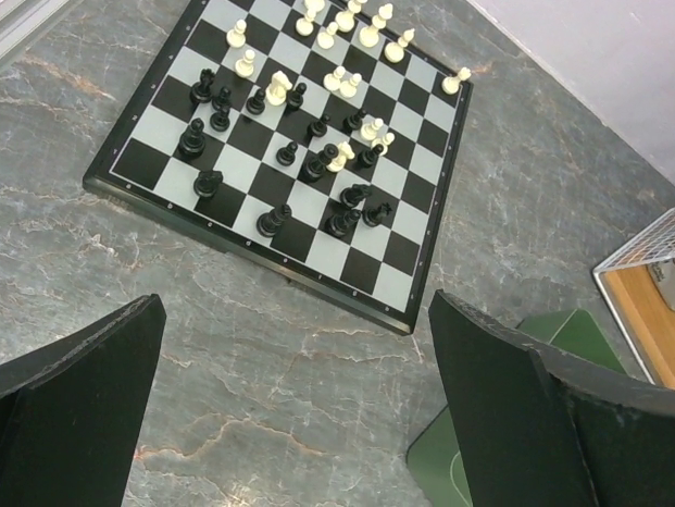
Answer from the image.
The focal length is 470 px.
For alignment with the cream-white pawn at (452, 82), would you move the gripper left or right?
Right.
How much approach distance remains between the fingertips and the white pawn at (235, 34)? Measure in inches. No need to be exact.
Roughly 12 inches.
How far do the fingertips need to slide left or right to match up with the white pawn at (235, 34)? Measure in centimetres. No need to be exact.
Left: 5 centimetres.
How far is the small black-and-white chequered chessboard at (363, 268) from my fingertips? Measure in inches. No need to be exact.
Roughly 10 inches.
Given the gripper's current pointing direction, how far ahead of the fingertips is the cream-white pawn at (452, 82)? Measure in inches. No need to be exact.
Roughly 14 inches.
